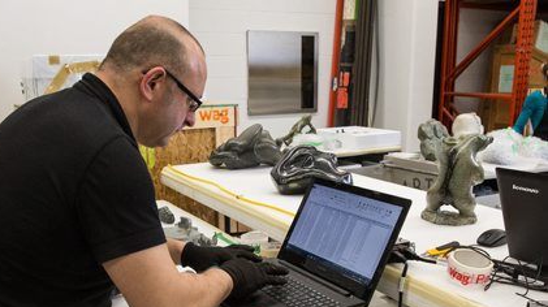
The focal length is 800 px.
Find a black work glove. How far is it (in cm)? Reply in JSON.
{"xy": [214, 255], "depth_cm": 191.6}
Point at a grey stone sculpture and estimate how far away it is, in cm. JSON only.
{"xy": [456, 180], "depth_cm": 218.0}
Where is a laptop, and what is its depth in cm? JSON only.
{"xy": [328, 258], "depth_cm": 185.5}
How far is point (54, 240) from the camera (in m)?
1.553
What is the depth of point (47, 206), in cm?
154.0
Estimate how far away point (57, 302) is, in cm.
159.1
